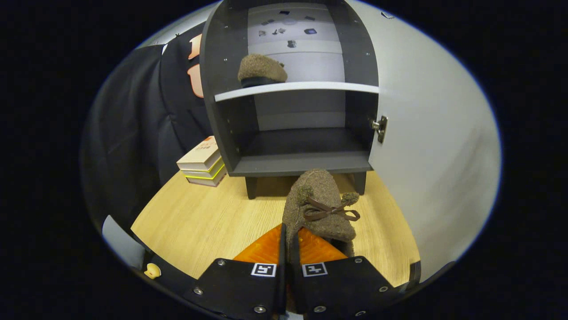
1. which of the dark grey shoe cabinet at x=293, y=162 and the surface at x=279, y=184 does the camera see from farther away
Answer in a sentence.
When the dark grey shoe cabinet at x=293, y=162 and the surface at x=279, y=184 are compared by camera distance, the farther is the surface at x=279, y=184.
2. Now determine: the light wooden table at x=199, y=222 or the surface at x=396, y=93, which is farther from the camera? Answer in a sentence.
In this photo, of the light wooden table at x=199, y=222 and the surface at x=396, y=93, the more distant one is the light wooden table at x=199, y=222.
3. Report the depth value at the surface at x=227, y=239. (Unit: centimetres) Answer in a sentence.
The depth of the surface at x=227, y=239 is 28.0 centimeters.
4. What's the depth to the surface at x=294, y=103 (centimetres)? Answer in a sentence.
The z-distance from the camera to the surface at x=294, y=103 is 45.8 centimeters.
